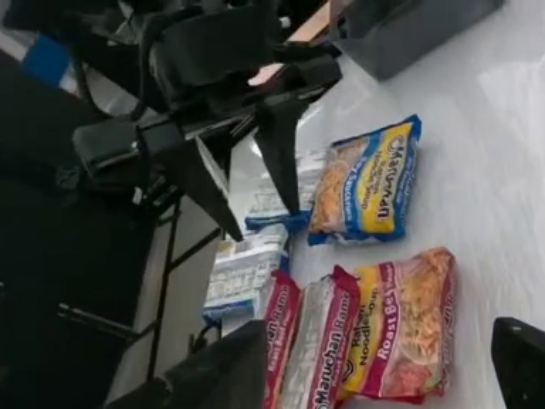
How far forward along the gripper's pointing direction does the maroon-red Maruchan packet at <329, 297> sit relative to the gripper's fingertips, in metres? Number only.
0.242
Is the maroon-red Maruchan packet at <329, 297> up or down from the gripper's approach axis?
down
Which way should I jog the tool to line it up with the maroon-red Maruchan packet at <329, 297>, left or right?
left
